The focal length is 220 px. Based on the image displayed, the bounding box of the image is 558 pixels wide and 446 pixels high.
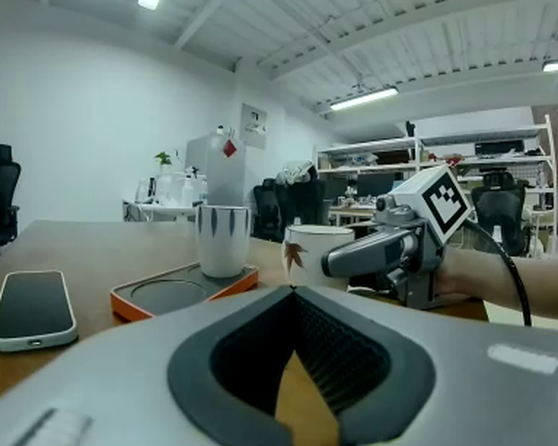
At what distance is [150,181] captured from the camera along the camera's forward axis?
2189 millimetres

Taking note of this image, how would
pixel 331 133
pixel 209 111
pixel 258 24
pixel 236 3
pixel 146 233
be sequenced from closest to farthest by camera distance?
pixel 146 233 → pixel 236 3 → pixel 258 24 → pixel 209 111 → pixel 331 133

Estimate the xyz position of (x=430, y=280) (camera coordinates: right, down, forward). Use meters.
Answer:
(0.174, 0.073, 0.227)

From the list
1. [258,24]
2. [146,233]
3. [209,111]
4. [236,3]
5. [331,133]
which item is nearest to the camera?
[146,233]

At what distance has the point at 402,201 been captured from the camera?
0.238 metres

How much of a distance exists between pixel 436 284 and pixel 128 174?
2.668 m

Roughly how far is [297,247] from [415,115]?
4.340 meters

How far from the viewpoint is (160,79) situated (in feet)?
6.962

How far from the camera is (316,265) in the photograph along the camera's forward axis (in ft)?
0.729

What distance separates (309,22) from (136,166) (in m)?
2.629

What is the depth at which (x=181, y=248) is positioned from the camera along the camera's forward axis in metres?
0.506

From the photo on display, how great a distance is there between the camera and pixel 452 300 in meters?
0.246

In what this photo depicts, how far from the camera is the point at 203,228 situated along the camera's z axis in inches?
11.37

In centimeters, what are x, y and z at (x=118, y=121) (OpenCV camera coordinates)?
(-175.8, -102.9, 191.6)

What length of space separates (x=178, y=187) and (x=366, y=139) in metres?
4.215

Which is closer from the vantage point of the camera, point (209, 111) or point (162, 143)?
point (162, 143)

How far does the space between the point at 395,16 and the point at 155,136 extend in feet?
10.245

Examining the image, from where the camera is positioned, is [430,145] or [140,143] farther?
[430,145]

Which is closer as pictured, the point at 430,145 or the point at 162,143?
the point at 162,143

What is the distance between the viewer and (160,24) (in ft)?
6.135

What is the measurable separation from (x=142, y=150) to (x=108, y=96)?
0.712 m

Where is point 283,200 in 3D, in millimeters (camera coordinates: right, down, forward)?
(43, -221, 2158)

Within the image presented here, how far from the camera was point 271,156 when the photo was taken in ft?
10.752
